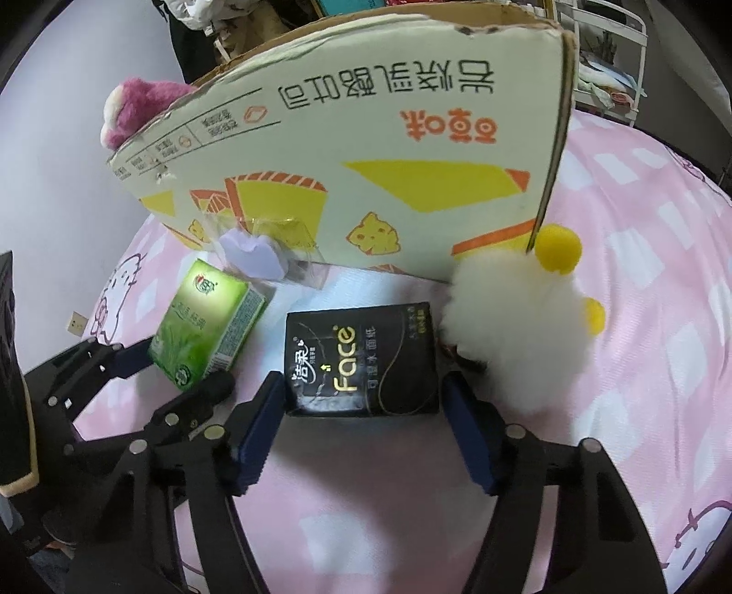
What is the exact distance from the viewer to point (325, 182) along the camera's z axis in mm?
93

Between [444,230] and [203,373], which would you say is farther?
[203,373]

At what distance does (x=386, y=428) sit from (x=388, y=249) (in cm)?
7.8

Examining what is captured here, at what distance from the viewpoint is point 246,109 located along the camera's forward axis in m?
0.07

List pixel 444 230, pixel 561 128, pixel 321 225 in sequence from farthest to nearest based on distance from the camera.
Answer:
pixel 321 225
pixel 444 230
pixel 561 128

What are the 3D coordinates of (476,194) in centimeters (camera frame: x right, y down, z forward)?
(3.5, -3.3, 7.7)

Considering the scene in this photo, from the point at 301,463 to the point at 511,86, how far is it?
0.518 ft

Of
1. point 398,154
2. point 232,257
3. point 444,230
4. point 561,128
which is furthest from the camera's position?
point 232,257

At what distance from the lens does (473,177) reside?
72mm

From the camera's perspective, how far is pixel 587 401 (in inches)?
3.54

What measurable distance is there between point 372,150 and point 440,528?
0.14 m

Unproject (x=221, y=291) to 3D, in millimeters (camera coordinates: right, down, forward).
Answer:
(-79, -6, 142)

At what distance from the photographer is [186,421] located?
108mm

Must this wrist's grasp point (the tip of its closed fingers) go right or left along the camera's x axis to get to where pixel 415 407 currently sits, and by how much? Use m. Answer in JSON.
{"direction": "right", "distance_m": 0.019}

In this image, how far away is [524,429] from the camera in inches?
2.84

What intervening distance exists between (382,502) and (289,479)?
0.152 ft

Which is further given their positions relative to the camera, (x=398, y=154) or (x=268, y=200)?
(x=268, y=200)

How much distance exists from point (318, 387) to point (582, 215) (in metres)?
0.17

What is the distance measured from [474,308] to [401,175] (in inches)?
1.90

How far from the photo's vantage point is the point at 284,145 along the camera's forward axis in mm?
80

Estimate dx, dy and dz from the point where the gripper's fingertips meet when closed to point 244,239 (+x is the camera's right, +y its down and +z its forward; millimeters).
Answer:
(-64, -70, 8)

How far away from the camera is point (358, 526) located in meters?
0.10

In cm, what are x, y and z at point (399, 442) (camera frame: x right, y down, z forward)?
(1.5, 5.9, 11.0)

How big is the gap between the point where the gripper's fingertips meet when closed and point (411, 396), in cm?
3.0

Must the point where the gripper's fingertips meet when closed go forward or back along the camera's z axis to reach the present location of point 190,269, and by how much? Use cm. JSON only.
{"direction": "forward", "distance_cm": 2.3}

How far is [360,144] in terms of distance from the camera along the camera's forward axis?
7.4 cm

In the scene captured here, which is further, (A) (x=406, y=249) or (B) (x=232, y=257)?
(B) (x=232, y=257)
